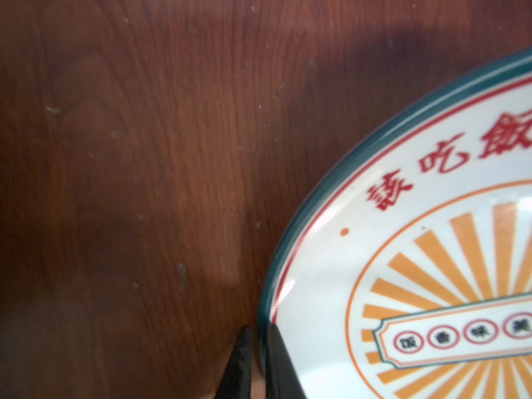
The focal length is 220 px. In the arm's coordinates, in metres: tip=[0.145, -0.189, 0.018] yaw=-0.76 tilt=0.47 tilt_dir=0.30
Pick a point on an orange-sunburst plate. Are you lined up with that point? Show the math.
Orange-sunburst plate: at (446, 248)
Going straight down, the gripper lands at: (251, 321)
Gap right in the picture ~ 0.076 m
Gap up in the picture ~ 0.035 m
Picture right, in the arm's axes = (cos(yaw), sin(yaw)) = (cos(-0.76), sin(-0.76)) = (0.725, -0.689)
Picture up, in the arm's axes = (-sin(yaw), cos(yaw)) = (0.689, 0.725)
Move = gap right * picture right + gap up * picture up = 0.076 * (0.725, -0.689) + 0.035 * (0.689, 0.725) = (0.079, -0.027) m
Goal = tip + move = (0.145, -0.189) + (0.079, -0.027) = (0.224, -0.216) m
Distance to move = sqrt(0.079**2 + (-0.027)**2) = 0.083 m
Lined up (within 0.02 m)? 0.083 >= 0.02, so no
